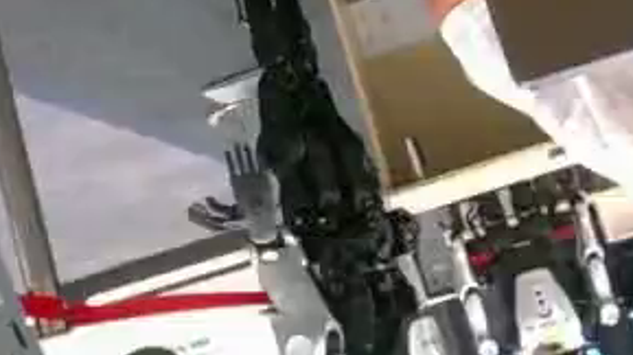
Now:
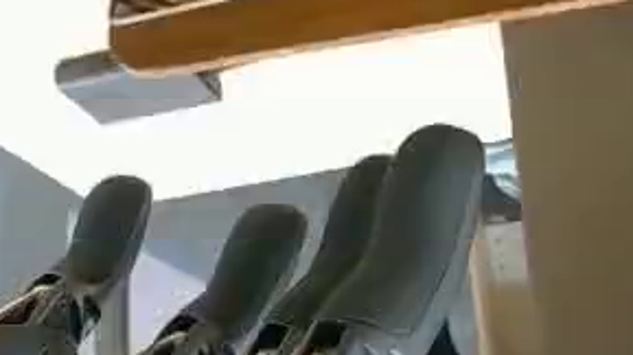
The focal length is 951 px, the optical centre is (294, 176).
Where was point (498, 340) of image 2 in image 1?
[379, 106]
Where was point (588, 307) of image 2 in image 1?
out of view
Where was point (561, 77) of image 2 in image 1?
out of view
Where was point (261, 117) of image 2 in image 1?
out of view
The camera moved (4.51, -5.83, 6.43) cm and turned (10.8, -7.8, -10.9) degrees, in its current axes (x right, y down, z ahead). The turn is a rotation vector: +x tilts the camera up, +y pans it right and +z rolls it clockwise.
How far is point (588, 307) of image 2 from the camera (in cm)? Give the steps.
In image 1: out of view, so can't triangulate
Estimated depth ~ 27.1 cm
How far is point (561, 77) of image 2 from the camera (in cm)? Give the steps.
In image 1: out of view, so can't triangulate
Estimated depth ~ 32.1 cm
